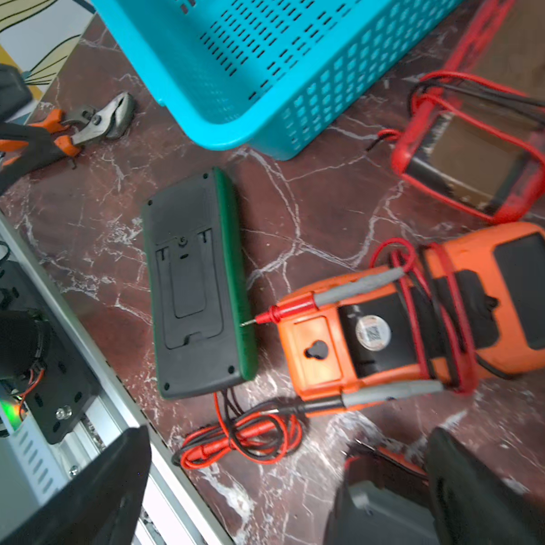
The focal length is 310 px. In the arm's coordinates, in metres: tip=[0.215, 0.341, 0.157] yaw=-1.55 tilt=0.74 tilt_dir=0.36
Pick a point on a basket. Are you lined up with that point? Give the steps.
Basket: pixel (255, 71)
Spot straight below the gripper: (332, 393)
Gap right in the picture ≈ -0.070 m
Gap up in the picture ≈ 0.267 m
Picture right, in the arm's axes = (cos(yaw), sin(yaw)) = (cos(-1.55), sin(-1.55)) = (0.021, -1.000)
Picture up, in the arm's axes = (-sin(yaw), cos(yaw)) = (1.000, 0.021)
Move = gap right × picture right + gap up × picture up = -0.070 × (0.021, -1.000) + 0.267 × (1.000, 0.021) = (0.266, 0.076) m
Goal = tip + move = (0.215, 0.341) + (0.266, 0.076) = (0.481, 0.417) m
Length of the move = √(0.266² + 0.076²) = 0.277 m
Lined up (within 0.02 m)? 0.277 ≥ 0.02, so no
